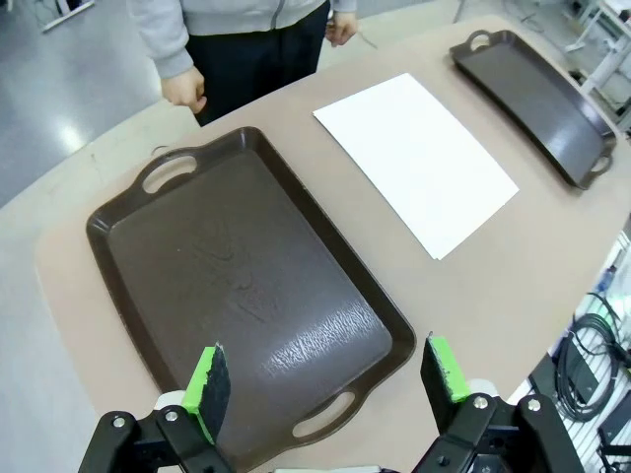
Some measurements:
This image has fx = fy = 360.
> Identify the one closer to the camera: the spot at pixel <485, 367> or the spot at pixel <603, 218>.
The spot at pixel <485, 367>
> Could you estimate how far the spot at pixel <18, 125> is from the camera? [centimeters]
~157.9 centimeters
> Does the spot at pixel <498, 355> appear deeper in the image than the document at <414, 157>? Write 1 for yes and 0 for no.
0
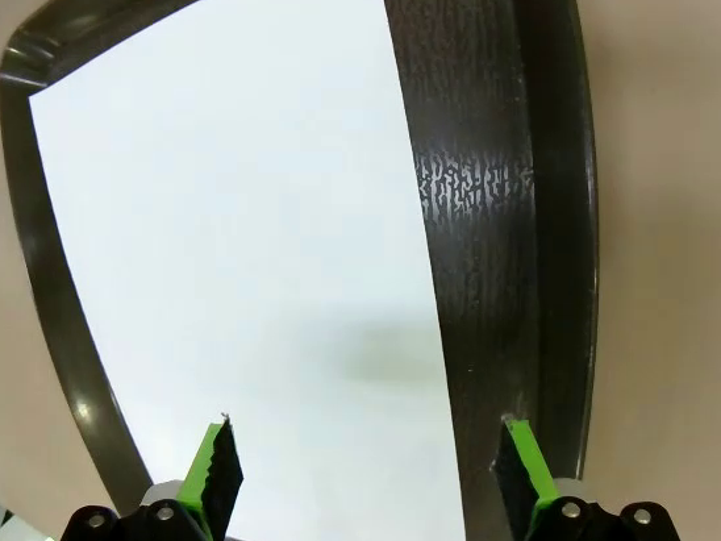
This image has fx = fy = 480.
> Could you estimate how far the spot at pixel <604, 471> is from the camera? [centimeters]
~17.8 centimeters
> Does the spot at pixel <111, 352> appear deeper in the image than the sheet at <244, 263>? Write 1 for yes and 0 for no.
1
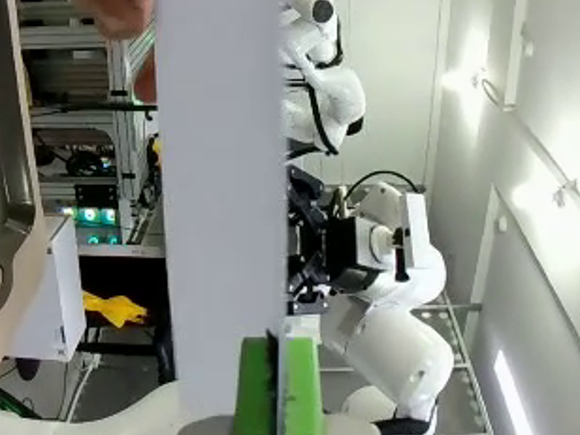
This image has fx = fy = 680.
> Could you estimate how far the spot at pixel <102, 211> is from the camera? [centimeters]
~239.2 centimeters
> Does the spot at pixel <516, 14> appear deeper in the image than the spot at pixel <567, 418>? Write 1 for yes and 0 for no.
1
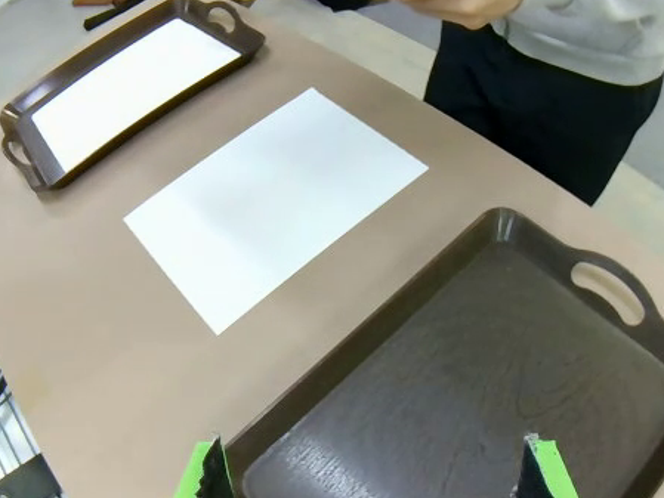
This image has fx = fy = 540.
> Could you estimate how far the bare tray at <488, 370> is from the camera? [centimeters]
~45.0 centimeters
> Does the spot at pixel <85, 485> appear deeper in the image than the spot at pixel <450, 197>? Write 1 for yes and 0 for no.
0
